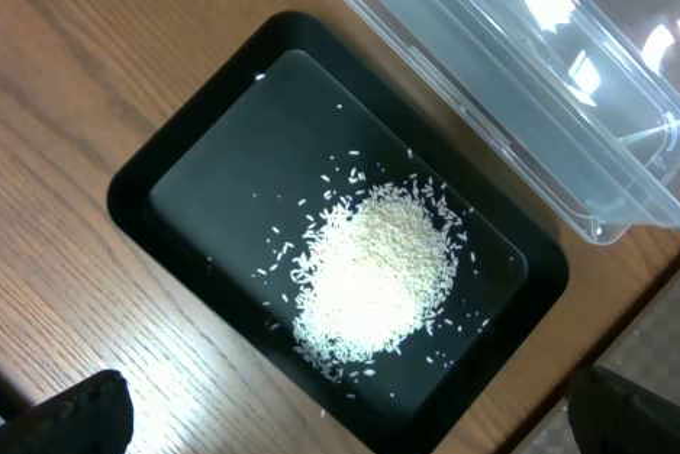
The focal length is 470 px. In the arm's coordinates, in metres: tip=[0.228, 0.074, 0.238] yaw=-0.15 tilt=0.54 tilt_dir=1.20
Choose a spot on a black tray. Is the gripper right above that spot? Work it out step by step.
Black tray: at (293, 108)
Where the gripper would land: (300, 296)
Error right in the image ≈ -0.008 m
Error up in the image ≈ 0.137 m
Image right, in the arm's axes = (cos(yaw), sin(yaw)) = (cos(-0.15), sin(-0.15)) = (0.989, -0.149)
Image up, in the arm's axes = (-sin(yaw), cos(yaw)) = (0.149, 0.989)
Move = error right * image right + error up * image up = -0.008 * (0.989, -0.149) + 0.137 * (0.149, 0.989) = (0.013, 0.137) m
Goal = tip + move = (0.228, 0.074) + (0.013, 0.137) = (0.241, 0.211) m
Length of the move = sqrt(0.013^2 + 0.137^2) = 0.138 m
Lined up (within 0.02 m)? 0.138 >= 0.02, so no
